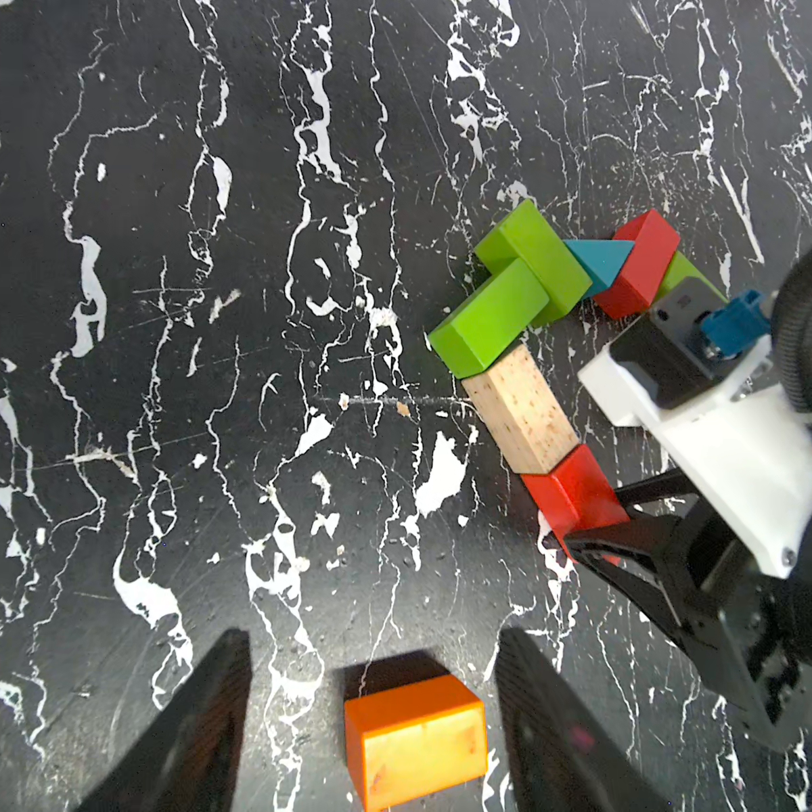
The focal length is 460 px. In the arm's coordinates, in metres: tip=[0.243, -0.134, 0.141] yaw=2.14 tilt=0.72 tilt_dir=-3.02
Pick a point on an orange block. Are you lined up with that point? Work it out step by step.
Orange block: at (413, 739)
Spot straight below the gripper: (280, 559)
Error right in the picture ≈ 0.053 m
Error up in the picture ≈ -0.068 m
Picture right, in the arm's axes = (cos(yaw), sin(yaw)) = (cos(2.14), sin(2.14)) = (-0.539, 0.842)
Picture up, in the arm's axes = (-sin(yaw), cos(yaw)) = (-0.842, -0.539)
Move = error right × picture right + error up × picture up = 0.053 × (-0.539, 0.842) + (-0.068) × (-0.842, -0.539) = (0.029, 0.081) m
Goal = tip + move = (0.243, -0.134) + (0.029, 0.081) = (0.272, -0.053) m
Distance to move = √(0.029² + 0.081²) = 0.086 m
Lined up (within 0.02 m)? 0.086 ≥ 0.02, so no
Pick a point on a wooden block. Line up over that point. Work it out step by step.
Wooden block: at (522, 411)
Spot straight below the gripper: (280, 559)
Error right in the picture ≈ 0.116 m
Error up in the picture ≈ 0.066 m
Picture right, in the arm's axes = (cos(yaw), sin(yaw)) = (cos(2.14), sin(2.14)) = (-0.539, 0.842)
Picture up, in the arm's axes = (-sin(yaw), cos(yaw)) = (-0.842, -0.539)
Move = error right × picture right + error up × picture up = 0.116 × (-0.539, 0.842) + 0.066 × (-0.842, -0.539) = (-0.118, 0.062) m
Goal = tip + move = (0.243, -0.134) + (-0.118, 0.062) = (0.125, -0.072) m
Distance to move = √((-0.118)² + 0.062²) = 0.133 m
Lined up before the move (within 0.02 m)? 0.133 ≥ 0.02, so no
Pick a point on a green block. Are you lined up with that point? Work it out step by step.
Green block: at (550, 280)
Spot straight below the gripper: (280, 559)
Error right in the picture ≈ 0.137 m
Error up in the picture ≈ 0.134 m
Picture right, in the arm's axes = (cos(yaw), sin(yaw)) = (cos(2.14), sin(2.14)) = (-0.539, 0.842)
Picture up, in the arm's axes = (-sin(yaw), cos(yaw)) = (-0.842, -0.539)
Move = error right × picture right + error up × picture up = 0.137 × (-0.539, 0.842) + 0.134 × (-0.842, -0.539) = (-0.187, 0.043) m
Goal = tip + move = (0.243, -0.134) + (-0.187, 0.043) = (0.056, -0.091) m
Distance to move = √((-0.187)² + 0.043²) = 0.192 m
Lined up (within 0.02 m)? 0.192 ≥ 0.02, so no
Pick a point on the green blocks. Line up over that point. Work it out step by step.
Green blocks: at (491, 319)
Spot straight below the gripper: (280, 559)
Error right in the picture ≈ 0.099 m
Error up in the picture ≈ 0.110 m
Picture right, in the arm's axes = (cos(yaw), sin(yaw)) = (cos(2.14), sin(2.14)) = (-0.539, 0.842)
Picture up, in the arm's axes = (-sin(yaw), cos(yaw)) = (-0.842, -0.539)
Move = error right × picture right + error up × picture up = 0.099 × (-0.539, 0.842) + 0.110 × (-0.842, -0.539) = (-0.146, 0.024) m
Goal = tip + move = (0.243, -0.134) + (-0.146, 0.024) = (0.097, -0.110) m
Distance to move = √((-0.146)² + 0.024²) = 0.148 m
Lined up before the move (within 0.02 m)? 0.148 ≥ 0.02, so no
